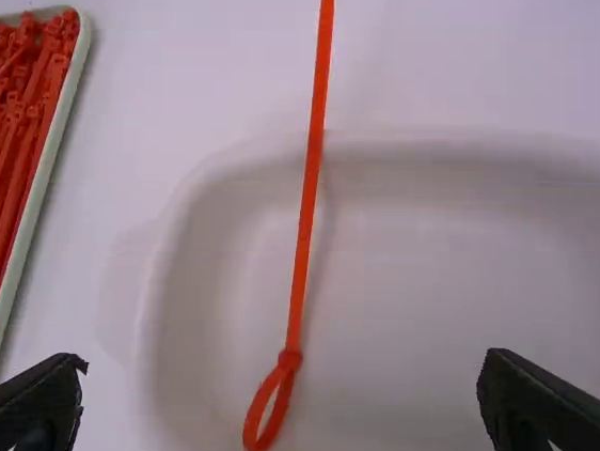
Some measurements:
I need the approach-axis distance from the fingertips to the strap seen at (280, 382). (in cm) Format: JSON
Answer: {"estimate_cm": 7}
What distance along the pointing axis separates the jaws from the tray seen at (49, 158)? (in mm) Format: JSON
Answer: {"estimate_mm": 190}
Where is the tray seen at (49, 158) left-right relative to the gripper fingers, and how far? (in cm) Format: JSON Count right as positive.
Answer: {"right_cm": -15}
